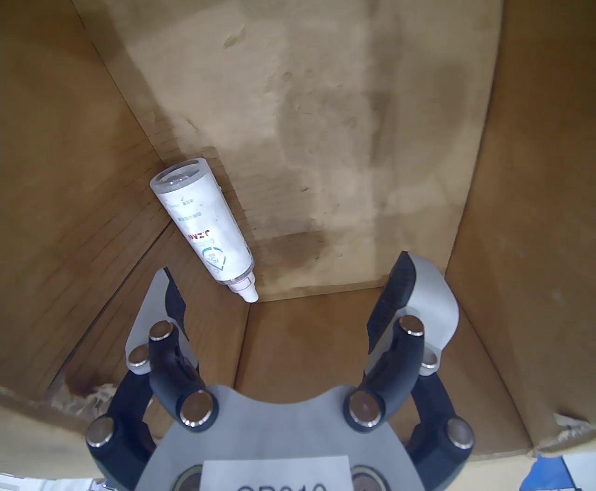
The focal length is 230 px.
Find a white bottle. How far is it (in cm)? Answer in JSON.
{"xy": [205, 228], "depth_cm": 16.4}
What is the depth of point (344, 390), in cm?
6.0
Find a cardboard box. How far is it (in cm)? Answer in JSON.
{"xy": [70, 162], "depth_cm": 10.4}
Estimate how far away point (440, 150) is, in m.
0.152
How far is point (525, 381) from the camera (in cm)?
12.3
